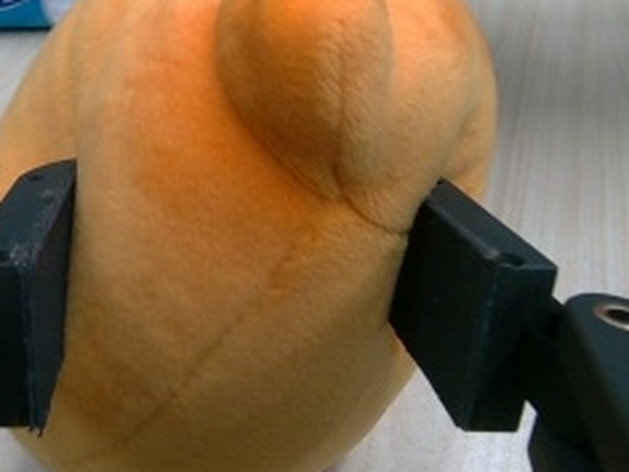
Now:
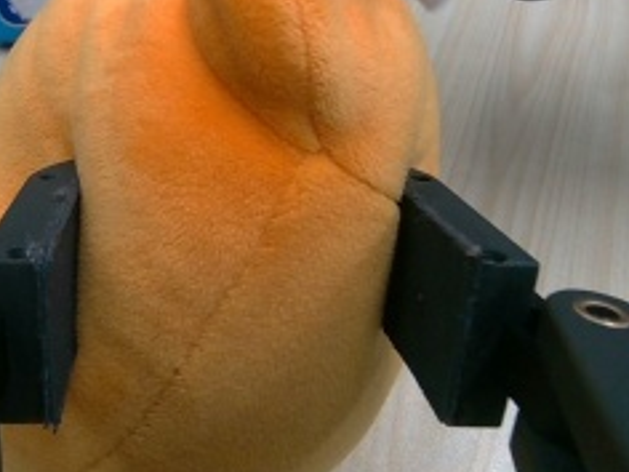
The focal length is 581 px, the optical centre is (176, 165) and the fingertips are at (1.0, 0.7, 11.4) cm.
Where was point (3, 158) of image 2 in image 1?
[33, 143]
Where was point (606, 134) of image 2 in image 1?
[570, 72]
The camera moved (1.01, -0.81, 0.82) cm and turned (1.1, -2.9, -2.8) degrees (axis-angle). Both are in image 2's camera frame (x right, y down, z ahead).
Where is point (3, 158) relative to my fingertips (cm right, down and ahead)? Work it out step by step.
Match in image 1: (33, 143)
Lens distortion: small
Corrected for the turn = (33, 143) rotated by (-1.1, 2.9, 2.8) degrees = (65, 148)
Shift in x = 65 − 3 = 62 px
Pixels from centre = 65 − 176 = -111 px
Depth = (focal length × move right − pixels from centre × move ahead) ÷ shift = (581 × 1.01 − (-111) × 0.82) ÷ 62 = (586.81 − (-91.02)) ÷ 62 = 677.83 ÷ 62 = 10.9 cm
Right of the camera = (x − centre x) × depth ÷ focal length = (3 − 176) × 10.9 ÷ 581 = -3.2 cm
Down from the camera = (y − centre y) × depth ÷ focal length = (158 − 165) × 10.9 ÷ 581 = -0.1 cm
Offset = (right, down, depth) − fingertips = (-3.2, -0.1, 10.9) − (1.0, 0.7, 11.4) = (-4.2, -0.8, -0.5) cm
Would the fingertips close on that exact spot? maybe
